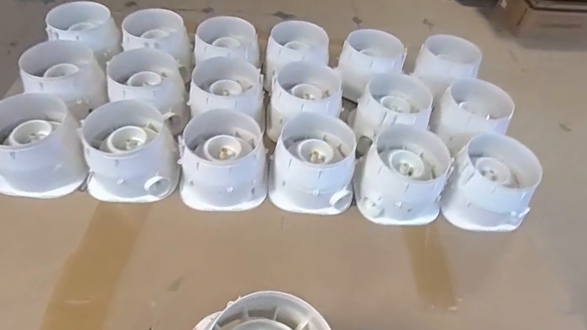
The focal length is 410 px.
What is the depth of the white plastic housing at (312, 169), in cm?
65.0
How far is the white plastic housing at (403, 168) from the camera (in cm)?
64.5
